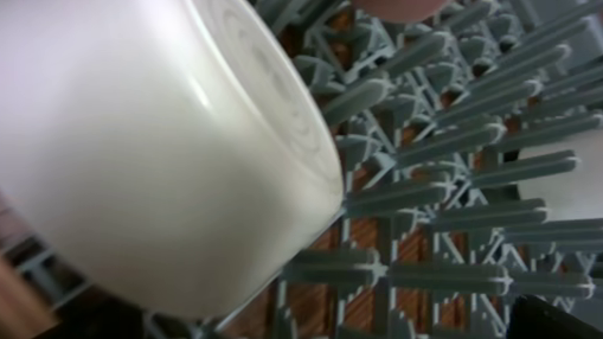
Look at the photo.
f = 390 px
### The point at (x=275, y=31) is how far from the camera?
0.185 m

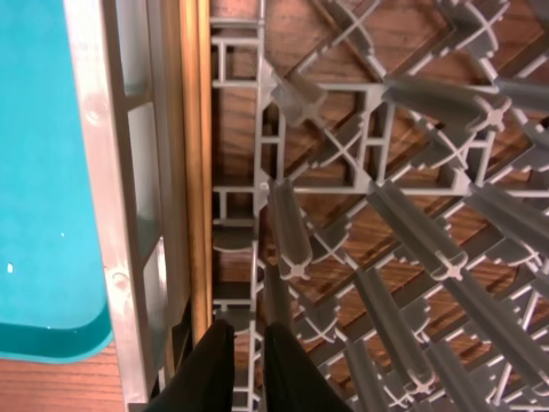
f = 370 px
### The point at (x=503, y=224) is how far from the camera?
0.181 m

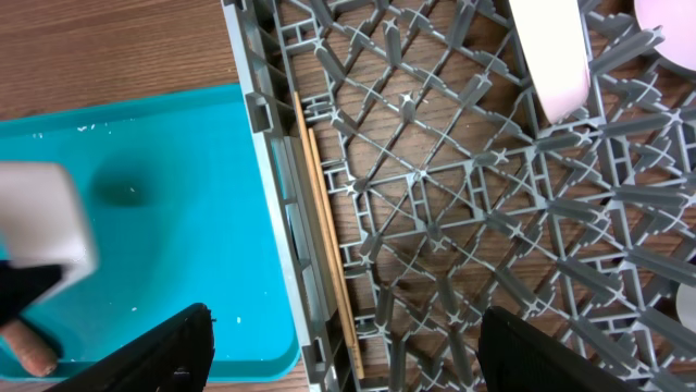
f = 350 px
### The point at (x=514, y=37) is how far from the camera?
0.296 m

